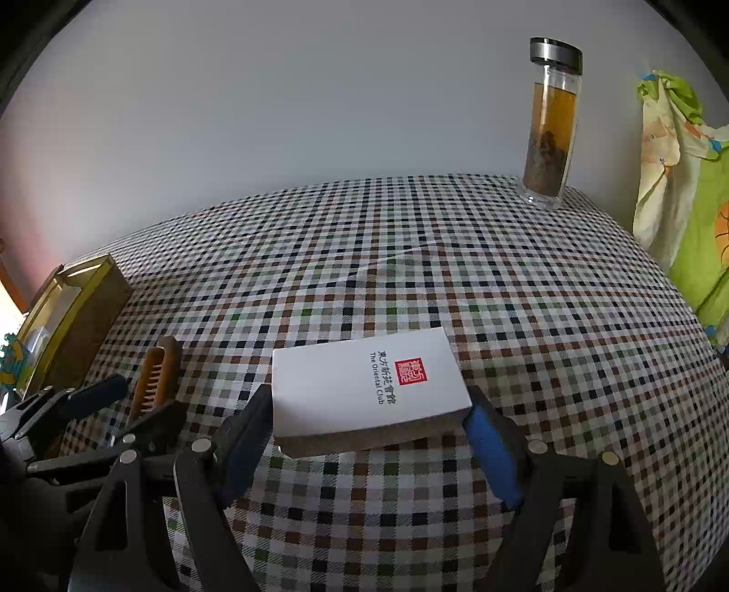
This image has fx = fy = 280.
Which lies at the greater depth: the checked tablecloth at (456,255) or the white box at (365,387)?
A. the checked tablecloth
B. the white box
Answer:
A. the checked tablecloth
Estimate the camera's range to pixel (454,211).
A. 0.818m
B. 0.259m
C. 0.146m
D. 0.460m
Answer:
B. 0.259m
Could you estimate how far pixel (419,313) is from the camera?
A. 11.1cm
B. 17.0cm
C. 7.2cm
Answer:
B. 17.0cm
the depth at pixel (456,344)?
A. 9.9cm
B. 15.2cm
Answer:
B. 15.2cm
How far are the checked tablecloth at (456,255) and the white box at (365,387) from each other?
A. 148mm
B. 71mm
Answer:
A. 148mm
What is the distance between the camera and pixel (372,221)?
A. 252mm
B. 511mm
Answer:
A. 252mm
